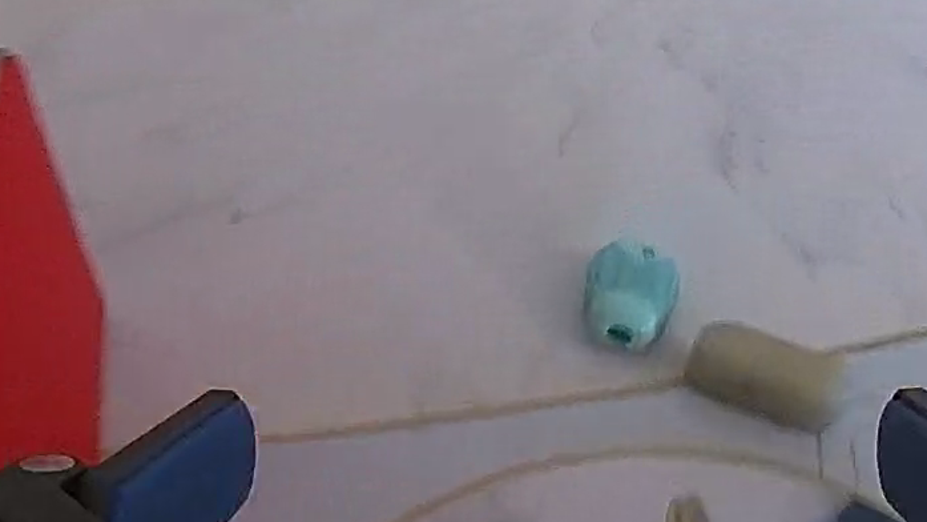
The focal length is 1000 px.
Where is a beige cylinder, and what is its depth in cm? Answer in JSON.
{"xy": [766, 374], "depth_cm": 30.1}
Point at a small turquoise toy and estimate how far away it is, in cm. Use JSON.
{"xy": [629, 294], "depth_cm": 31.4}
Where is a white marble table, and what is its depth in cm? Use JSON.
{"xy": [713, 75], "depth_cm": 43.1}
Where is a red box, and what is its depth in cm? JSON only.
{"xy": [28, 288], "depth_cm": 22.3}
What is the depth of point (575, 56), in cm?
42.8
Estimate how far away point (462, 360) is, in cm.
31.4
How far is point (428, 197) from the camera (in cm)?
36.2
